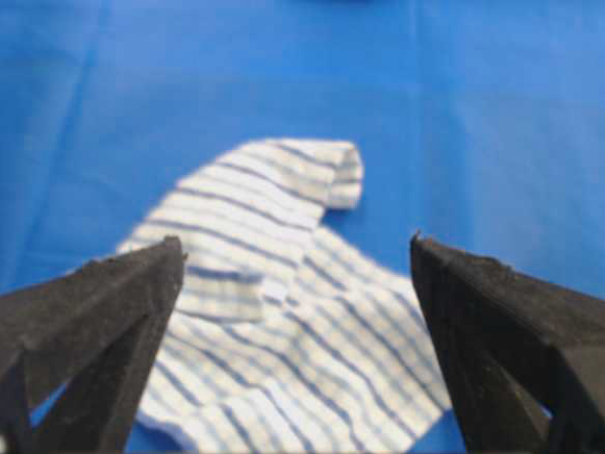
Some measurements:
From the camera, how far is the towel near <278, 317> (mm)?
404
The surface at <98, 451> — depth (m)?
0.120
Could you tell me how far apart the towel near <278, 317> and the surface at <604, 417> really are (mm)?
322
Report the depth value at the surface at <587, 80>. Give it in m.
0.536
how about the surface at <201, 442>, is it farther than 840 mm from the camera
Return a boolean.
false
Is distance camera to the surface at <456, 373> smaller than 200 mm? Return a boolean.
true
